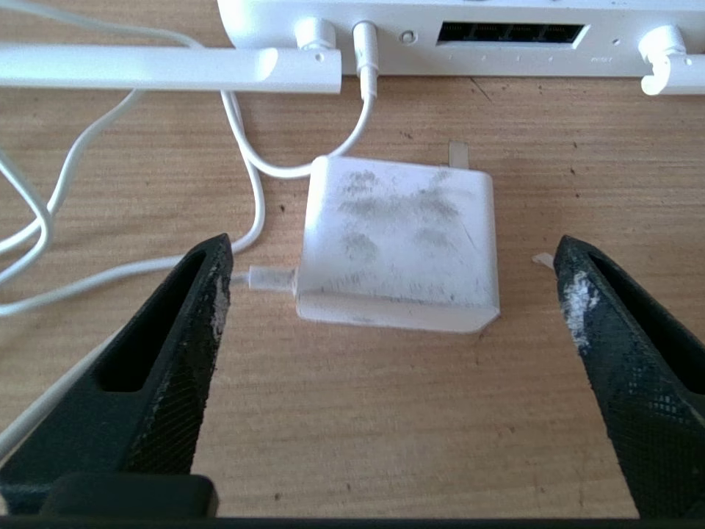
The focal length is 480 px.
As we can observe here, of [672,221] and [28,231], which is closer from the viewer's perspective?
[28,231]

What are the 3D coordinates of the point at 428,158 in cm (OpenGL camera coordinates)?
(2.9, 4.0, -18.3)

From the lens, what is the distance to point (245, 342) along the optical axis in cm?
15.0

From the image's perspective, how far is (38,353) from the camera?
0.14m

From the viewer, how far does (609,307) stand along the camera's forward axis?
9.5cm

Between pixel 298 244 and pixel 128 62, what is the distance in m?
0.08

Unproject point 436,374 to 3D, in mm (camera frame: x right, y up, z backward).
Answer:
(27, -35, -151)

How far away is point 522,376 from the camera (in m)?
0.15

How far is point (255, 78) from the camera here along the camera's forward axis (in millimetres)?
160

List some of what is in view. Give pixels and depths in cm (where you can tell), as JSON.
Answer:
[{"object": "router", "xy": [487, 15]}, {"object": "white adapter", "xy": [399, 242], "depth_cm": 13.6}]

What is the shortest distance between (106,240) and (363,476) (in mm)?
112

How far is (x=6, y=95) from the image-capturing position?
0.18 metres

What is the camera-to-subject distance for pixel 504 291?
0.17 meters

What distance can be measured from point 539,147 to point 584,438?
10.9cm

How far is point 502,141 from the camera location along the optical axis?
18.9cm

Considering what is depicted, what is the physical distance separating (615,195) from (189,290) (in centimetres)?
16.6

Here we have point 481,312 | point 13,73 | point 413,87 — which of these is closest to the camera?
point 481,312
